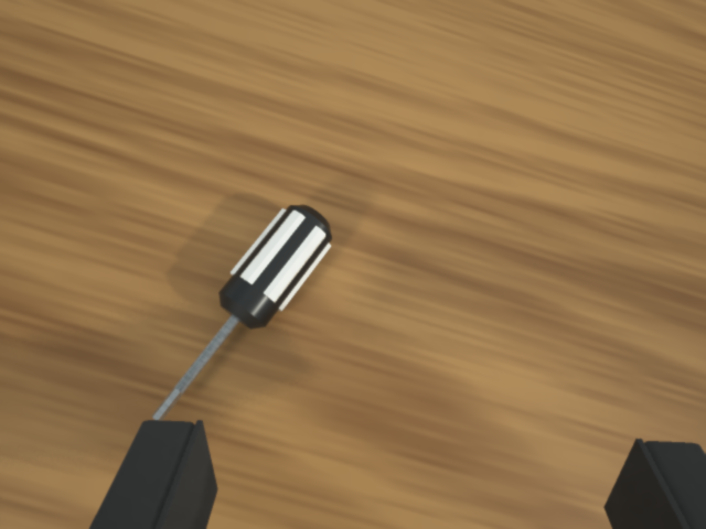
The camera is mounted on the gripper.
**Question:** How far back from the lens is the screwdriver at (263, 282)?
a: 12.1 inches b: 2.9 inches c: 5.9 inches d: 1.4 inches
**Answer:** c: 5.9 inches

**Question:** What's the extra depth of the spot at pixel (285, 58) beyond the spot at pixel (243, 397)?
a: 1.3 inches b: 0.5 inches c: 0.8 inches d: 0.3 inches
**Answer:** a: 1.3 inches

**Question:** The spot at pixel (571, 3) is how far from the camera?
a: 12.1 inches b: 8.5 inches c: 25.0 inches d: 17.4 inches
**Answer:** b: 8.5 inches

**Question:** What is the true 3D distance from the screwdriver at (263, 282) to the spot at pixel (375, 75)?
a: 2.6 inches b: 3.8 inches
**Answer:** b: 3.8 inches

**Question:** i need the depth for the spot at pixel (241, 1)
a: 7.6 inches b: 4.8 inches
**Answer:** a: 7.6 inches

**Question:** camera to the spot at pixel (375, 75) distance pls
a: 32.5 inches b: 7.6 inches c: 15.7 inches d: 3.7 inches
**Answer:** b: 7.6 inches

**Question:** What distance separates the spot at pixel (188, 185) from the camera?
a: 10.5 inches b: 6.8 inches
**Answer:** b: 6.8 inches

